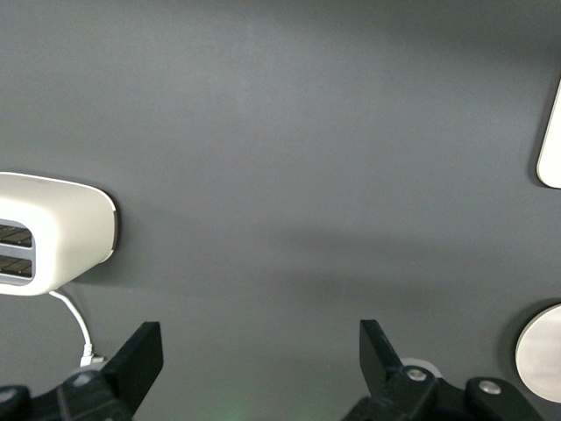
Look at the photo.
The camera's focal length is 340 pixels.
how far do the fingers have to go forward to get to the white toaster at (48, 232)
26.1cm
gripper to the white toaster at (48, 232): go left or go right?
left
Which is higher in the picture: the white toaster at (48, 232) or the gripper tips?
the white toaster at (48, 232)
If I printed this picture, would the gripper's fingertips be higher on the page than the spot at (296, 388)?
yes
